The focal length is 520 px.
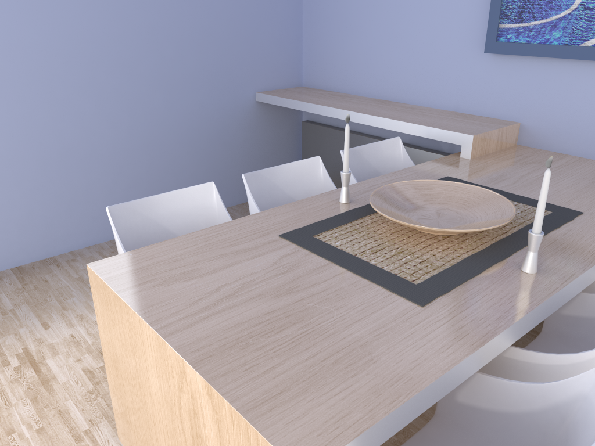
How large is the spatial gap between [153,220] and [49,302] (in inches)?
45.1

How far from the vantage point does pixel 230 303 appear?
135cm

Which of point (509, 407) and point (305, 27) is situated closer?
point (509, 407)

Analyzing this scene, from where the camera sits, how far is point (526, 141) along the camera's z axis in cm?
282

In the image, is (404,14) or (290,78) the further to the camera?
(290,78)

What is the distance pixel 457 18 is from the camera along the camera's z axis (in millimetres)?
2945

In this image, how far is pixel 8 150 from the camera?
9.41 ft

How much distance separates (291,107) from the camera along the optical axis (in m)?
3.55

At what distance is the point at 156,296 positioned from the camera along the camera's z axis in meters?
1.39

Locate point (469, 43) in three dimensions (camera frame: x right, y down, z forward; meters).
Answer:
(0.98, -1.02, 2.93)

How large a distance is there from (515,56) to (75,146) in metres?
2.55

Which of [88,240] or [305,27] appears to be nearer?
[88,240]

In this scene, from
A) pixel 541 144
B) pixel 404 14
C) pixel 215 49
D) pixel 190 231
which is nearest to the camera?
pixel 190 231

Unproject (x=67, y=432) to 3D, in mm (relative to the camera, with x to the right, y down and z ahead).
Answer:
(-844, 767, 1887)

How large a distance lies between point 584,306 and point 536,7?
1.63 metres

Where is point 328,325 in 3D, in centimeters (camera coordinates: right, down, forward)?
(7, 25, 126)

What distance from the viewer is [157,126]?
3.40 metres

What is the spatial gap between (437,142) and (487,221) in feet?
5.34

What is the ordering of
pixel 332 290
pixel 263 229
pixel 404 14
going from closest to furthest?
pixel 332 290 < pixel 263 229 < pixel 404 14

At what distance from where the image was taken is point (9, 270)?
9.99 ft

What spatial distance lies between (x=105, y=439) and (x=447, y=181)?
5.23 ft

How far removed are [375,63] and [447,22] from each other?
0.60m

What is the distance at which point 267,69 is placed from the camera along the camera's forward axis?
3836mm
